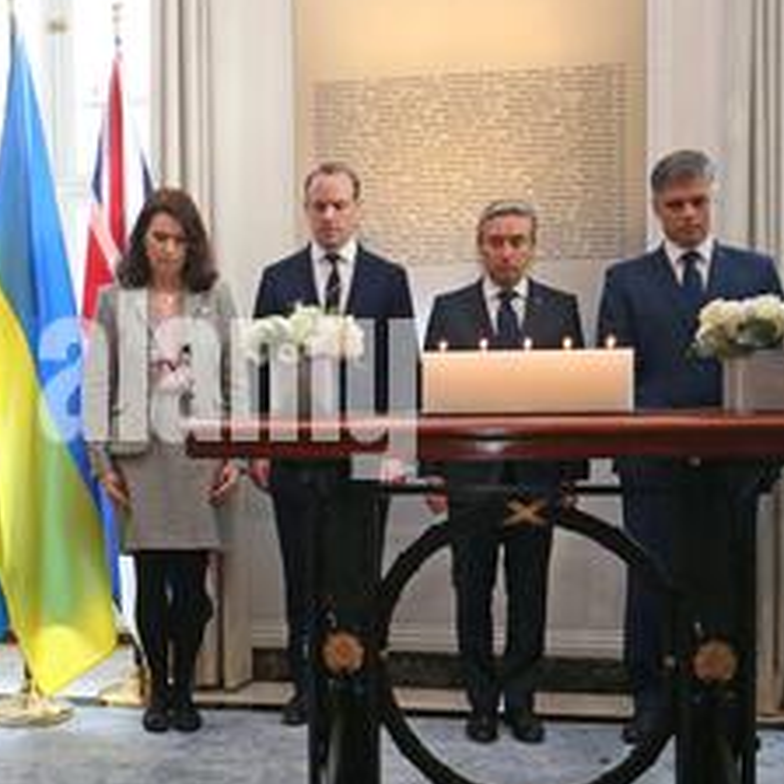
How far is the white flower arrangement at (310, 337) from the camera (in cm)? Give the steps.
Opposite edges: (241, 335), (362, 331)
True size ≈ 21.6 cm
Size in pixels = √((362 − 241)² + (335 − 331)²) = 121 px
Focal length ≈ 1240 px
Distance = focal length × true size / size in pixels = 1240 × 21.6 / 121 = 221.4 cm
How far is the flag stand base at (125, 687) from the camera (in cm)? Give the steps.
Opposite edges: (99, 694), (145, 694)
True size ≈ 14.6 cm
Size in pixels = 145 − 99 = 46 px
Distance = focal length × true size / size in pixels = 1240 × 14.6 / 46 = 393.6 cm
